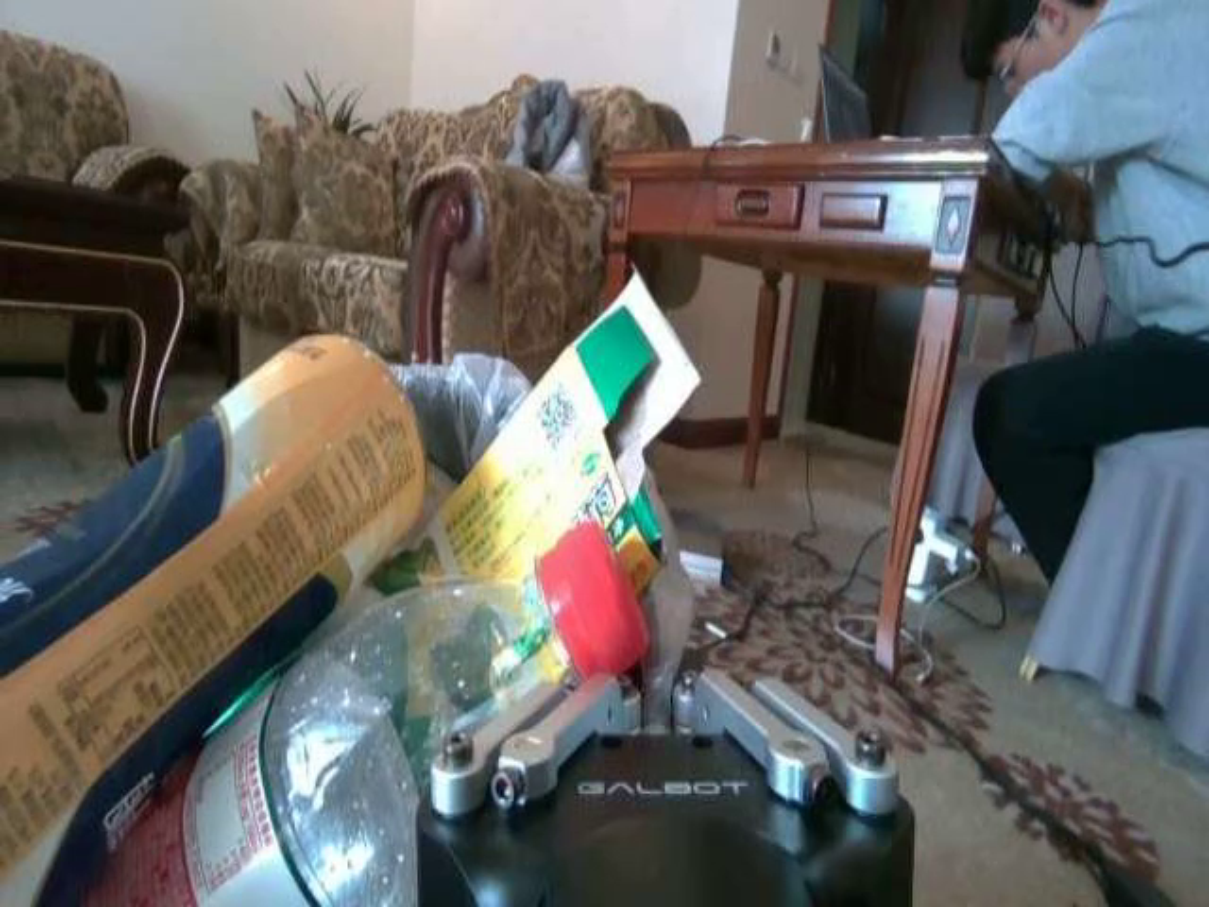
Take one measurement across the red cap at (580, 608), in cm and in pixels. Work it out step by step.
Actual size ≈ 2.3 cm
Edge pixels: (551, 623), (633, 584)
Apparent size = √((633 - 551)² + (623 - 584)²) = 91 px
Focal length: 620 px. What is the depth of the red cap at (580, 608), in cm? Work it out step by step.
Distance = focal length · actual size / apparent size = 620 · 2.3 / 91 = 15.7 cm
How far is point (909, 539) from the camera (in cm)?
116.7
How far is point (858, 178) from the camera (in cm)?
117.6
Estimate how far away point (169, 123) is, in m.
3.08
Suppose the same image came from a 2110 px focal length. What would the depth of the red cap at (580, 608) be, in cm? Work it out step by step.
Distance = focal length · actual size / apparent size = 2110 · 2.3 / 91 = 53.3 cm
